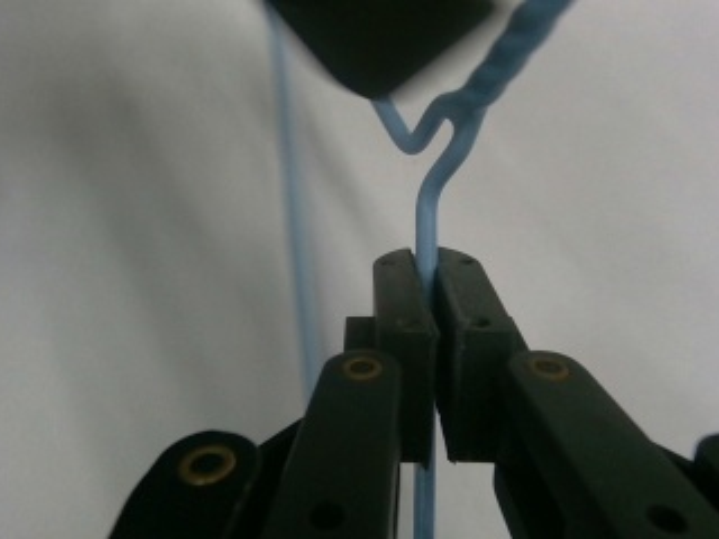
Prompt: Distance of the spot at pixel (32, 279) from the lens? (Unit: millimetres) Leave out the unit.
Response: 205

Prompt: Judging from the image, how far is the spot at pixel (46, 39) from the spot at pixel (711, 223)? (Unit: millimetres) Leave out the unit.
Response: 314

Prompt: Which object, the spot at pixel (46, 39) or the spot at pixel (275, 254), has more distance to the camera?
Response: spot at pixel (46, 39)

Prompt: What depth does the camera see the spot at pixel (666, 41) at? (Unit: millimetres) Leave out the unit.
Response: 219

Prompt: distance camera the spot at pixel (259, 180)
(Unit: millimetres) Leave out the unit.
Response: 211

